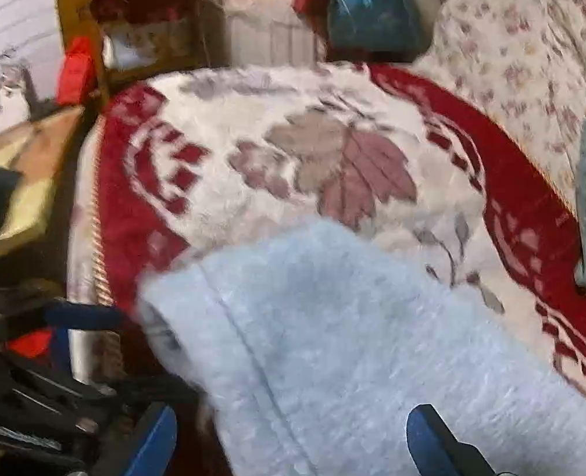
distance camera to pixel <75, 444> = 9.9 cm
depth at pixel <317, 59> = 113.4 cm
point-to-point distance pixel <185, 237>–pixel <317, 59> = 107.4 cm
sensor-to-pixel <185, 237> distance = 27.9 cm
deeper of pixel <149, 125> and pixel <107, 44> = pixel <107, 44>
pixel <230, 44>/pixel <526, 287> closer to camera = pixel <526, 287>
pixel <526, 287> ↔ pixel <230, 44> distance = 129.2 cm
